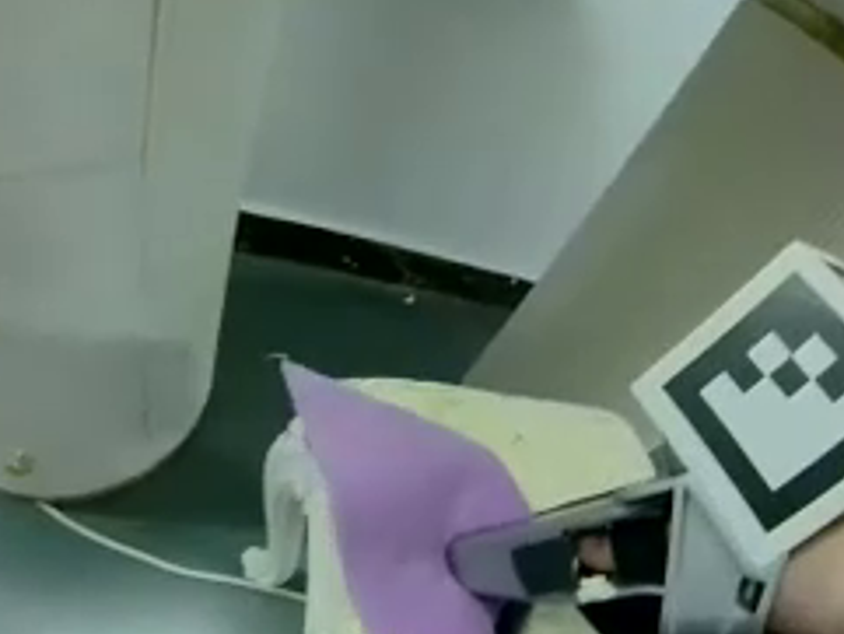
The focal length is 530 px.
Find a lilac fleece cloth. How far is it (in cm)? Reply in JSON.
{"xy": [411, 488], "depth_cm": 23.6}
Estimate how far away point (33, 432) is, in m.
0.462
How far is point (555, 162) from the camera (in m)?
0.838
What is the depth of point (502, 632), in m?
0.243
